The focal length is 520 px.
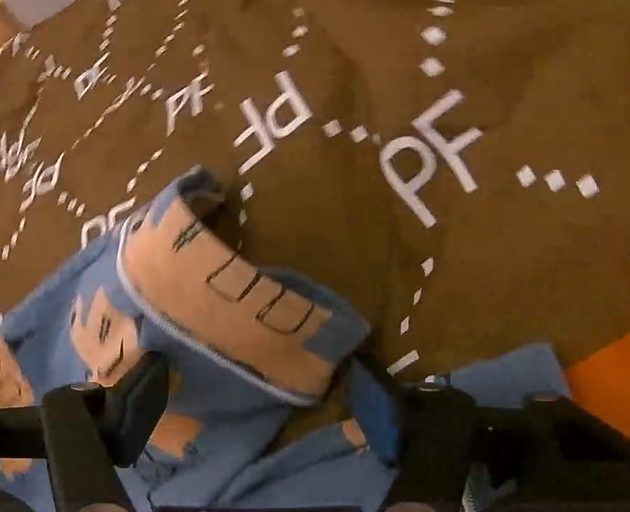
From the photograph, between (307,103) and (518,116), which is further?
(307,103)

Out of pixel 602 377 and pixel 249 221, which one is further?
pixel 249 221

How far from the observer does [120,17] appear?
0.314m

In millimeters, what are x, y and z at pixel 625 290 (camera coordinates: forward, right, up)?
(106, 72, -8)

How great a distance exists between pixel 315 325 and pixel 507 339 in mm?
50

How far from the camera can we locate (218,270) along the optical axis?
143 mm

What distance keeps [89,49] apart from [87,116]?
7.8cm

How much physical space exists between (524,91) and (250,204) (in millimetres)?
98

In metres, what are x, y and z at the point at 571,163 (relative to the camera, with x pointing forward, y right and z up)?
(0.116, 0.063, 0.022)

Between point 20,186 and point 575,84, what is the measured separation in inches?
11.55

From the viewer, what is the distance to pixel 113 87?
0.296 meters

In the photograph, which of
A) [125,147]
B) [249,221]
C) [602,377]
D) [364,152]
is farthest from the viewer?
[125,147]

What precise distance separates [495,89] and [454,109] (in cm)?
1.3

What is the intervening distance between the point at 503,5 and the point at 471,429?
11.6cm

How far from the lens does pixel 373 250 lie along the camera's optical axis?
0.158m

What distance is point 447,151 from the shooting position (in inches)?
5.43

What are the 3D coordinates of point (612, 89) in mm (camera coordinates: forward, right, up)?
(108, 73, 39)

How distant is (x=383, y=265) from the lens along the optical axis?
6.16 inches

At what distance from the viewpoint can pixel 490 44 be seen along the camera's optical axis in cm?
12.9

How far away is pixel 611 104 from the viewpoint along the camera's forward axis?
0.108 metres

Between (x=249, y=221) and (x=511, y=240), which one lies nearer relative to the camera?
(x=511, y=240)

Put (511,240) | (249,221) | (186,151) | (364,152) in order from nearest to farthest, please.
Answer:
(511,240) → (364,152) → (249,221) → (186,151)

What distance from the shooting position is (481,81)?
13.0 cm
